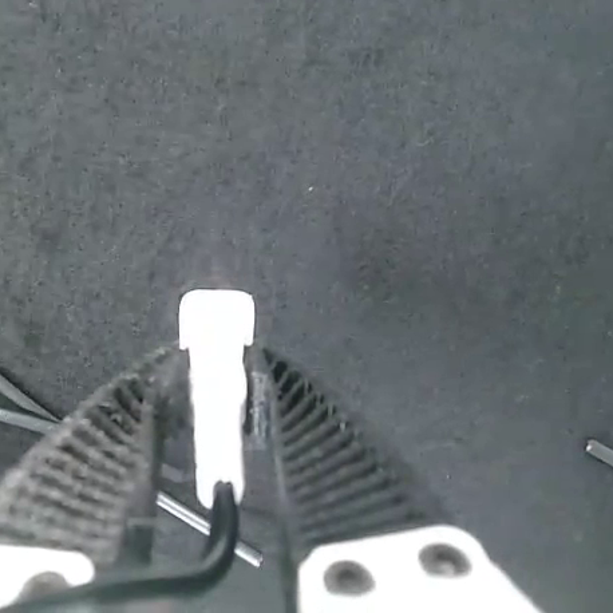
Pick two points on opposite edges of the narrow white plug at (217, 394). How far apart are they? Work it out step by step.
Physical size: about 3.9 cm
Edges: (217, 291), (217, 481)
Size in pixels = 481 - 291 = 190 px
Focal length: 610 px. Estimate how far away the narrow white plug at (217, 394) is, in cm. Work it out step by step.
Distance from the camera = focal length * physical size / size in pixels = 610 * 3.9 / 190 = 12.5 cm
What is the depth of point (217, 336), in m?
0.126
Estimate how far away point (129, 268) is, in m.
0.195
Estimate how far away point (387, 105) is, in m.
0.193
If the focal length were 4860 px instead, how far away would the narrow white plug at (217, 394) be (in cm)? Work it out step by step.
Distance from the camera = focal length * physical size / size in pixels = 4860 * 3.9 / 190 = 99.8 cm
